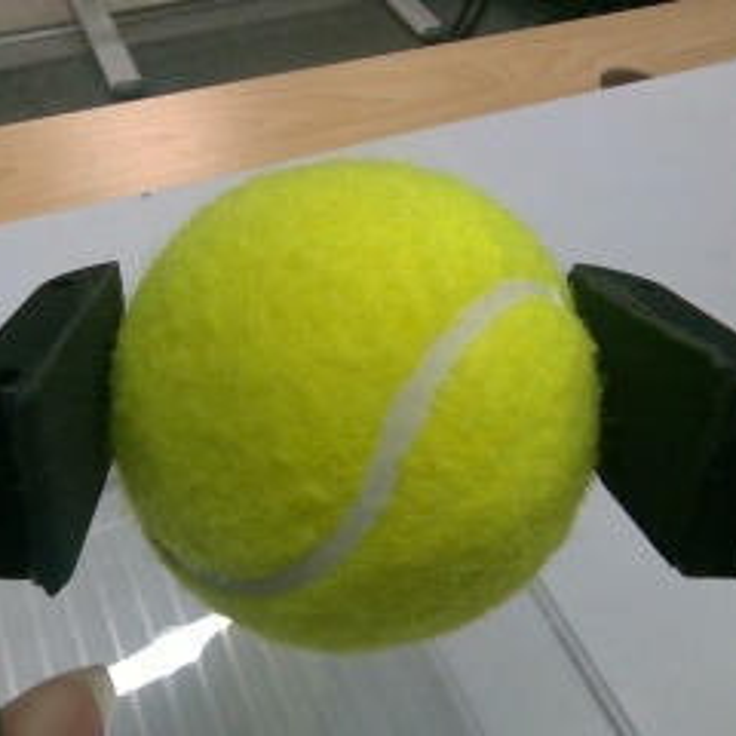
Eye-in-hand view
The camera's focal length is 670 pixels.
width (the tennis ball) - 66 millimetres
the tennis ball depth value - 76 millimetres
